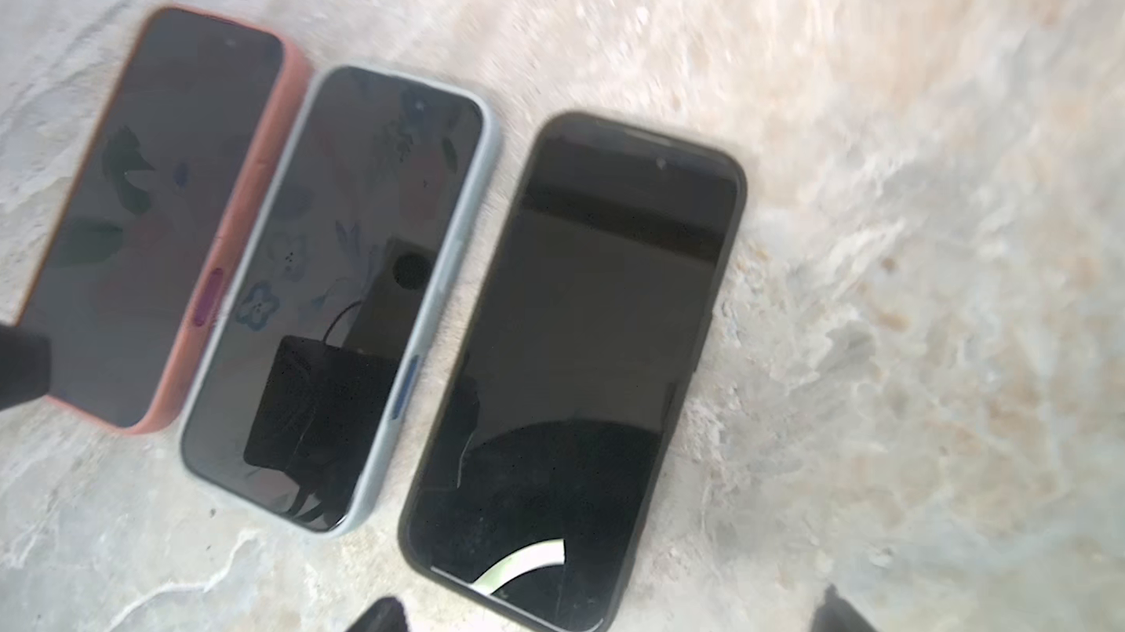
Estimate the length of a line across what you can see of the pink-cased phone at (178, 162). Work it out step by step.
True size ≈ 14.8 cm
Opposite edges: (79, 412), (236, 20)
Size in the image = √((236 − 79)² + (412 − 20)²) = 422 px
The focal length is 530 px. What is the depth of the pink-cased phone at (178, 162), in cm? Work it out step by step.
Distance from the camera = focal length × true size ÷ size in the image = 530 × 14.8 ÷ 422 = 18.6 cm
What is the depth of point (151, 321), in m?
0.190
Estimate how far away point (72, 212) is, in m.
0.203
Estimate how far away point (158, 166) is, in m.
0.199
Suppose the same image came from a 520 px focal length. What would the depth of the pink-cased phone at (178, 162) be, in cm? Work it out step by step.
Distance from the camera = focal length × true size ÷ size in the image = 520 × 14.8 ÷ 422 = 18.2 cm
